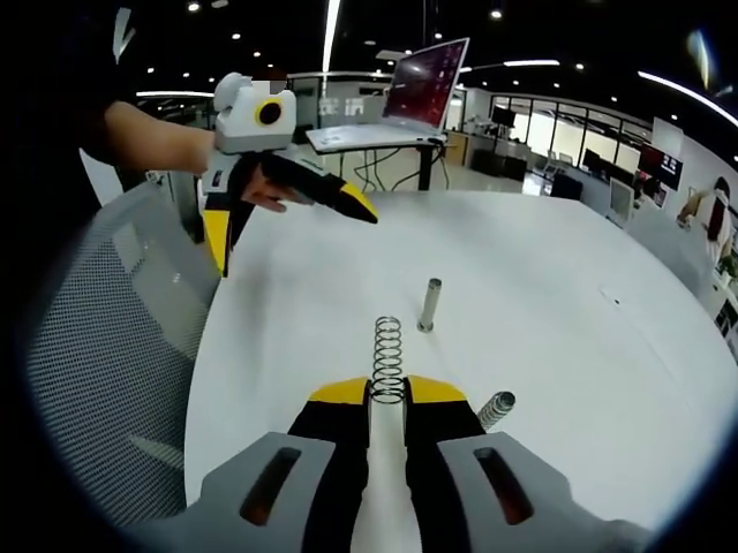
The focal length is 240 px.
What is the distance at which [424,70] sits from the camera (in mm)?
439

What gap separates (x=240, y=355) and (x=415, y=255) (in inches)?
10.41

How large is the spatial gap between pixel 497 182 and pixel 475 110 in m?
2.409

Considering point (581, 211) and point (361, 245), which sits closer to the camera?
point (361, 245)

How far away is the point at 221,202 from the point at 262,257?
201 millimetres

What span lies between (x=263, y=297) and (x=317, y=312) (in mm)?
74

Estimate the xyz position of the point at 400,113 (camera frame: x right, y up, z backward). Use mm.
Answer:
(58, 417, -552)

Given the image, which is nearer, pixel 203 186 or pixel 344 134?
pixel 203 186

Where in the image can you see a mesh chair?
(105,347)

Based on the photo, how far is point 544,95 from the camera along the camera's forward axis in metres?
3.426

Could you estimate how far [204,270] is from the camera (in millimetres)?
269

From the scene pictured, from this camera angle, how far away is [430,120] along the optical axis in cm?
43.7

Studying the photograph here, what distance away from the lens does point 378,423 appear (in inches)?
6.25

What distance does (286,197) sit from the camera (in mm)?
261

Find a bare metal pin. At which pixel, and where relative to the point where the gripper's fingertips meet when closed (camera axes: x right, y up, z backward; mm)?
(429, 304), offset (42, 31, -94)

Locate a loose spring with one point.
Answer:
(389, 343)

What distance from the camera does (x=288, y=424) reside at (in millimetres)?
151

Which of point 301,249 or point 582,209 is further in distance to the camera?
point 582,209

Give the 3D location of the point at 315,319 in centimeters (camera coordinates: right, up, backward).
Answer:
(-6.6, -5.1, -24.5)

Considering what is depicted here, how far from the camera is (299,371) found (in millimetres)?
193
